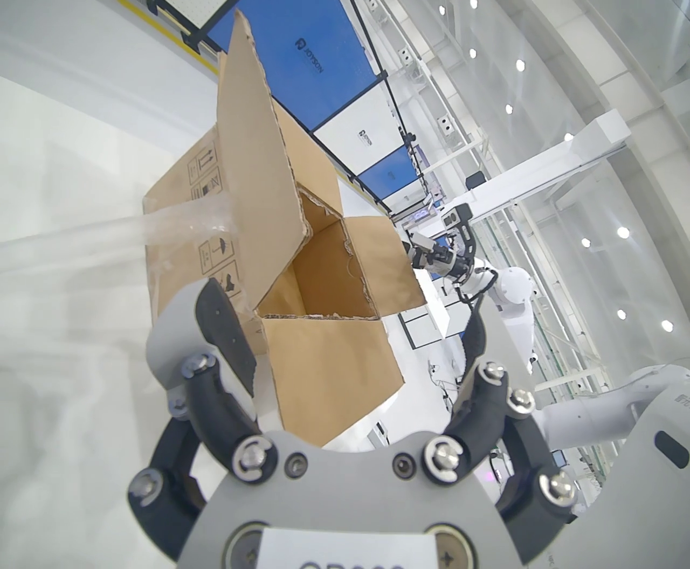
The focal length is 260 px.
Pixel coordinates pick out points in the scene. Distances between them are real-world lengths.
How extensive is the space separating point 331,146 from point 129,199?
3.45 metres

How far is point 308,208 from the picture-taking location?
0.47 m

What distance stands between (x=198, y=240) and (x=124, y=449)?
21.2cm

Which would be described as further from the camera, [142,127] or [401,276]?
[142,127]

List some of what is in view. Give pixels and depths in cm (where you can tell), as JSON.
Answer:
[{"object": "clear tape strip", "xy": [178, 215]}, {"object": "box", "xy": [323, 302], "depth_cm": 54.7}]

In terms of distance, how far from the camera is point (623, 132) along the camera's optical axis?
136.71 inches

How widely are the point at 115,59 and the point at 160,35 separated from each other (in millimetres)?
606

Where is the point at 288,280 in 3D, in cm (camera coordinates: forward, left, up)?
(55.0, 13.2, 0.8)

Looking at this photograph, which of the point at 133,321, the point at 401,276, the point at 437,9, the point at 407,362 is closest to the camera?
the point at 133,321

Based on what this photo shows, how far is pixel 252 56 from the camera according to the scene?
17.8 cm

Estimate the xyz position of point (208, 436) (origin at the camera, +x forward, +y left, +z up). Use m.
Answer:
(0.064, 0.036, -0.039)

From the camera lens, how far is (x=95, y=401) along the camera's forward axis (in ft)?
0.73

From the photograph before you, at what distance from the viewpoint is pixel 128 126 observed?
1063 millimetres

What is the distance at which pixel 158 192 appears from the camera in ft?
1.03

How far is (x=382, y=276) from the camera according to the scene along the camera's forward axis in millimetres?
530

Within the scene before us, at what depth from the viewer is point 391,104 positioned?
9.868ft

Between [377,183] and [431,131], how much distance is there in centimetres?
238.8

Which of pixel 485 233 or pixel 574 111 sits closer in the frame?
pixel 574 111
